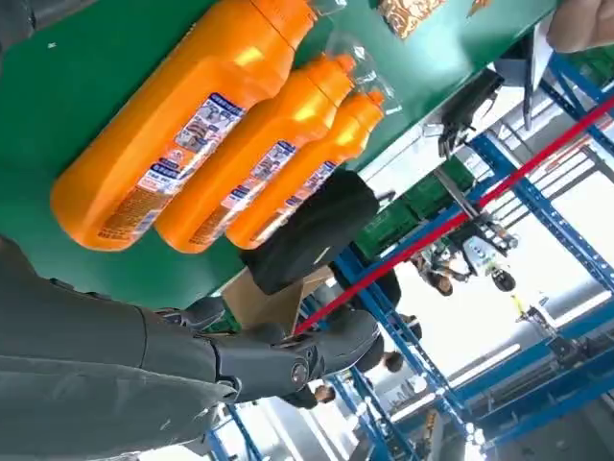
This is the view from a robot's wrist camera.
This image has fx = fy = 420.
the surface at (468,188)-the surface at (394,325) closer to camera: the surface at (468,188)
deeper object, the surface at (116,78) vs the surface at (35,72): the surface at (116,78)
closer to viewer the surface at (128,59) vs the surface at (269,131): the surface at (128,59)
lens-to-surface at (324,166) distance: 54cm
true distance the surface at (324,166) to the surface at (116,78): 29cm
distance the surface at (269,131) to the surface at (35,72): 20cm
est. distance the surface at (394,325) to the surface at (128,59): 293cm
